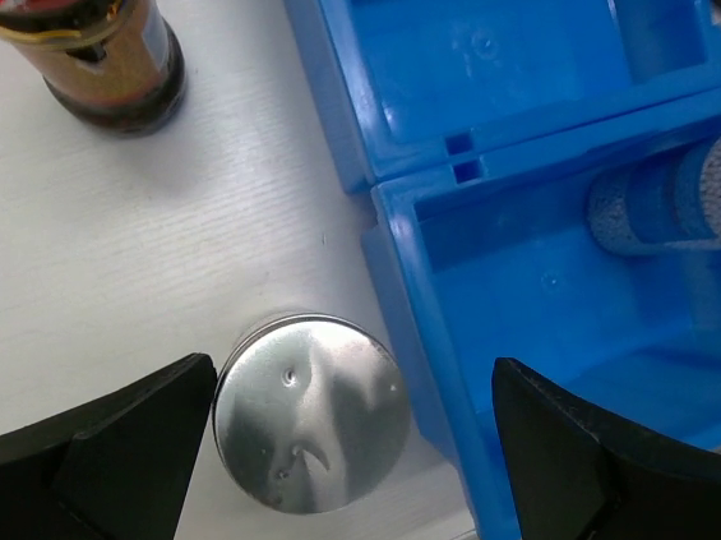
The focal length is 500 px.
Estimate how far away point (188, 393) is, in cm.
13.1
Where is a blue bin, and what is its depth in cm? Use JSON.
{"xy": [507, 254], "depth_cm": 31.2}
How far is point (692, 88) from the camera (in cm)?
20.9
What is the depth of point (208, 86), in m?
0.274
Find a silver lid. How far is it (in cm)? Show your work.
Pixel: (310, 405)
Edge pixels: (265, 325), (353, 500)
Apparent size = sqrt((353 - 265)^2 + (500 - 325)^2) = 196 px
Actual size ≈ 5.7 cm
Distance from the camera = focal length * actual size / apparent size = 500 * 5.7 / 196 = 14.5 cm
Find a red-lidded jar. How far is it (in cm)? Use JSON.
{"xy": [110, 60], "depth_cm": 18.8}
